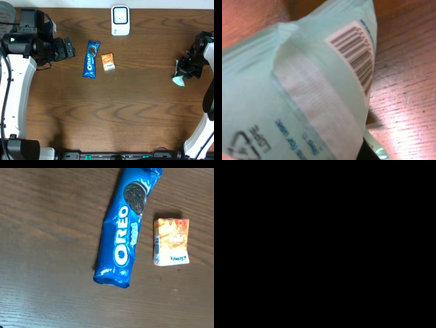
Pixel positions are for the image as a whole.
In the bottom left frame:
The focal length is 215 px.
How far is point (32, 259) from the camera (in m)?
0.31
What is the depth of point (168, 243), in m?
0.33
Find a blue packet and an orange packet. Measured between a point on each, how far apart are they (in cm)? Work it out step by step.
Blue packet: at (126, 219), depth ≈ 30.8 cm
Orange packet: at (172, 241), depth ≈ 33.2 cm
Gap across the image ≈ 8.0 cm
Depth gap = 33.2 - 30.8 = 2.4 cm
Straight-line distance = sqrt(gap across the image^2 + depth gap^2) = sqrt(8.0^2 + 2.4^2) = 8.4 cm
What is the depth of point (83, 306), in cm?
33.3
